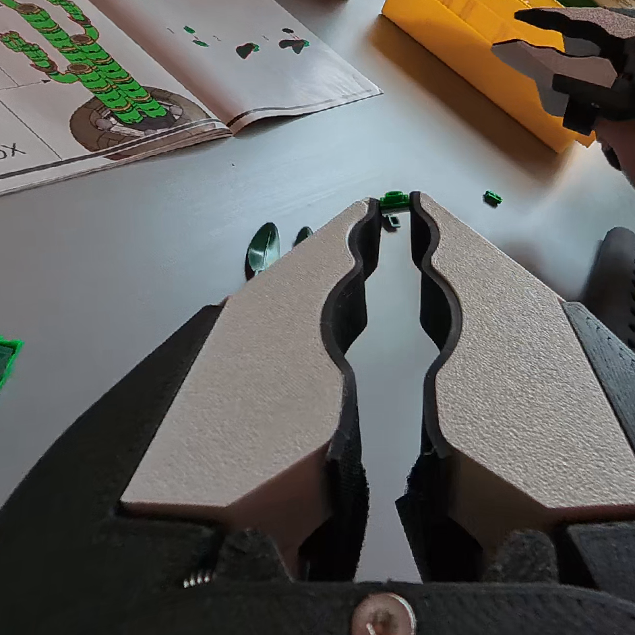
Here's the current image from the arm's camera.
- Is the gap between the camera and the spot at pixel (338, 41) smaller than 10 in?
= no
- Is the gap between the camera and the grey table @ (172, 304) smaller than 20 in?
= yes
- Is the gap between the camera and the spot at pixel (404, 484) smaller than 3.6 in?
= no
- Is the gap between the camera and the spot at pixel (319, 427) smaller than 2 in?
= no
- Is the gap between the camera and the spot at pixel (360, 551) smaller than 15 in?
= yes
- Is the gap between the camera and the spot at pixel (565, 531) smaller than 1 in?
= no
